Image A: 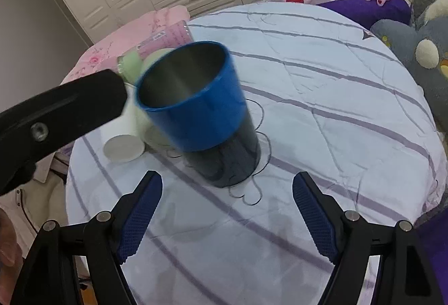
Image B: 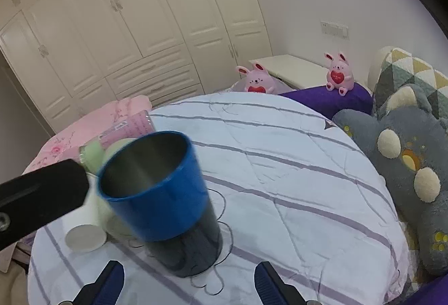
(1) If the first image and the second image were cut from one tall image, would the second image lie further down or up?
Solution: Up.
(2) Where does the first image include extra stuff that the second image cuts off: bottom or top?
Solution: Bottom.
